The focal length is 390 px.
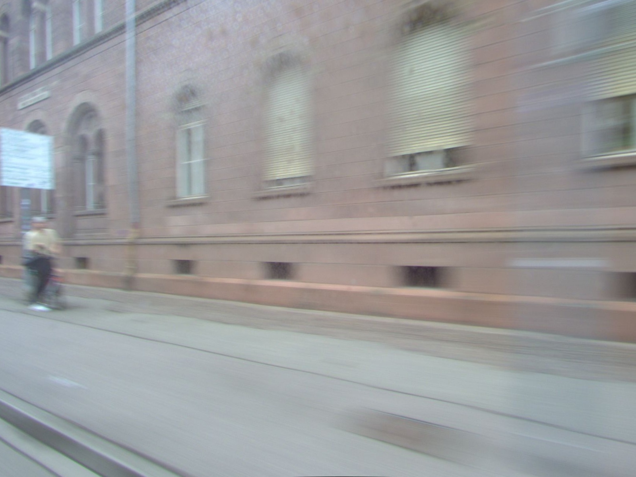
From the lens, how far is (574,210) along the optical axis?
2.15 meters

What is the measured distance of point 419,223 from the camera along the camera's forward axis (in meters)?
6.53

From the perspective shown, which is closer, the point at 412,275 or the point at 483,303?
the point at 483,303

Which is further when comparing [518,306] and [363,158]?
[363,158]

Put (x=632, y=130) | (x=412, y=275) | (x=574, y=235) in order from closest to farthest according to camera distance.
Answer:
(x=574, y=235) → (x=632, y=130) → (x=412, y=275)

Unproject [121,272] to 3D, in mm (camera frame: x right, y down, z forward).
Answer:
(-5655, 930, 11575)

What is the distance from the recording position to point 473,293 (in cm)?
589

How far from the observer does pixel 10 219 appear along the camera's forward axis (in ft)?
56.7

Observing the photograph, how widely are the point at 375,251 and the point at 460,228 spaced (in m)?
1.51

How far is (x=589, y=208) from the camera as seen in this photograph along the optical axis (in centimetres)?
513

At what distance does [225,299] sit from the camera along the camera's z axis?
8905 millimetres

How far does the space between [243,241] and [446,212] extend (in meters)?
4.55

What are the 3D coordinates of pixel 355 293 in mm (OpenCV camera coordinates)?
(686, 961, 6993)

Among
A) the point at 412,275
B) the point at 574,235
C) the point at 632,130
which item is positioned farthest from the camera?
the point at 412,275

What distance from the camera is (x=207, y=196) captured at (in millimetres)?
9621

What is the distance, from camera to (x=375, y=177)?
701cm

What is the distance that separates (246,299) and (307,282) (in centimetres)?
168

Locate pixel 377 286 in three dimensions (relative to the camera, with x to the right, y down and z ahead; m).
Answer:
(1.06, 0.81, 6.85)

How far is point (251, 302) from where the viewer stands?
841 cm

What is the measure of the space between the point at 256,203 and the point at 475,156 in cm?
470

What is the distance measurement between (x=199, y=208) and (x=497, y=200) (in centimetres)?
695

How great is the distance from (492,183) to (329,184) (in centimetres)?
302

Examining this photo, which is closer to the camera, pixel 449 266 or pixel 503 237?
pixel 503 237
